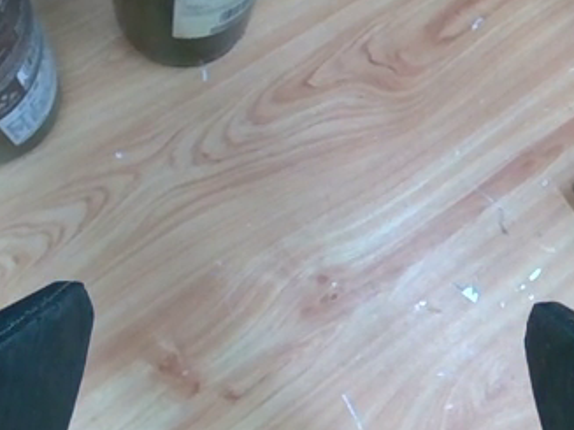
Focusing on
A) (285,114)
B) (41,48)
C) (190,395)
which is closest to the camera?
(41,48)

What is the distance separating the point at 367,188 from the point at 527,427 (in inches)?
6.36

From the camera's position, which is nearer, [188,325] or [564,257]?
[188,325]

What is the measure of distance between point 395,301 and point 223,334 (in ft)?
0.316

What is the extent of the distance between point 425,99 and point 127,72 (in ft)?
0.554

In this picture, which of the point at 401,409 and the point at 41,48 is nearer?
the point at 41,48

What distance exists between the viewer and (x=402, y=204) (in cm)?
42.7

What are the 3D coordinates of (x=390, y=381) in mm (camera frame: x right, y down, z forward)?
(57, 91, 413)

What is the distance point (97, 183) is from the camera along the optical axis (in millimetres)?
402

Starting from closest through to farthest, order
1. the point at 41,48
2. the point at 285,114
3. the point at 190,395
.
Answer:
1. the point at 41,48
2. the point at 190,395
3. the point at 285,114

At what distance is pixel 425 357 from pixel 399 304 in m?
0.032

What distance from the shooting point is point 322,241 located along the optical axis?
0.417m

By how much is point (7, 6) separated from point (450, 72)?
0.267 metres

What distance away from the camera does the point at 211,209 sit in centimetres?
41.0

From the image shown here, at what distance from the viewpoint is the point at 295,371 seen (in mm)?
406

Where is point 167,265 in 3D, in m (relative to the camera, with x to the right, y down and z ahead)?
(-0.063, 0.027, 0.402)

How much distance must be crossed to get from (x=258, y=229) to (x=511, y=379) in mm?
166

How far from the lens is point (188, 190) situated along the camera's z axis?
16.11 inches

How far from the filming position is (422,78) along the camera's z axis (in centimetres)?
43.9

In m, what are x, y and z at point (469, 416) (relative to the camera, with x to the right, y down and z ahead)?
(0.101, 0.112, 0.417)

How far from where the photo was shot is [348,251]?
419mm

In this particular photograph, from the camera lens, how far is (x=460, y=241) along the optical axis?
1.410 feet
